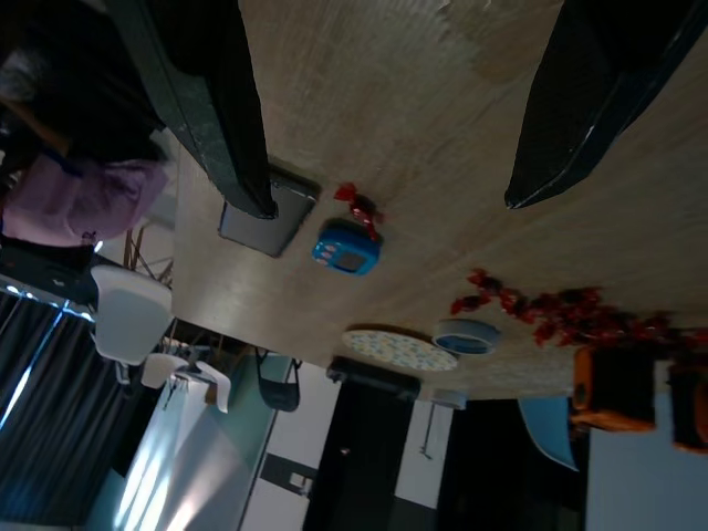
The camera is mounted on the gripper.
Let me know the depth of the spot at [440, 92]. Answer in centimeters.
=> Around 22.6 centimeters
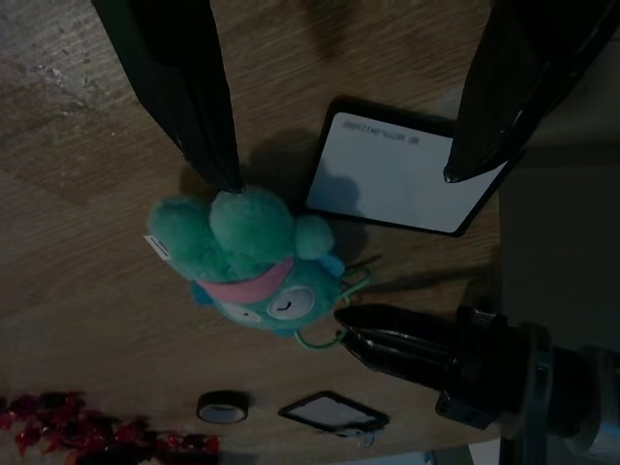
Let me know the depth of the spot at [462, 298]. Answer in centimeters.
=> Around 26.0 centimeters
